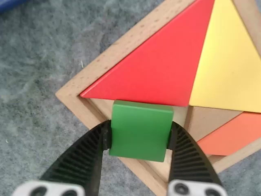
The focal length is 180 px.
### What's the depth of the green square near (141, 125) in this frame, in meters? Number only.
0.114

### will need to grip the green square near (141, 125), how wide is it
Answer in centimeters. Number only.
3.6

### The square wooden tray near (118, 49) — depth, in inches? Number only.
4.6

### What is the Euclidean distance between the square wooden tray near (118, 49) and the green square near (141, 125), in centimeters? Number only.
4.9

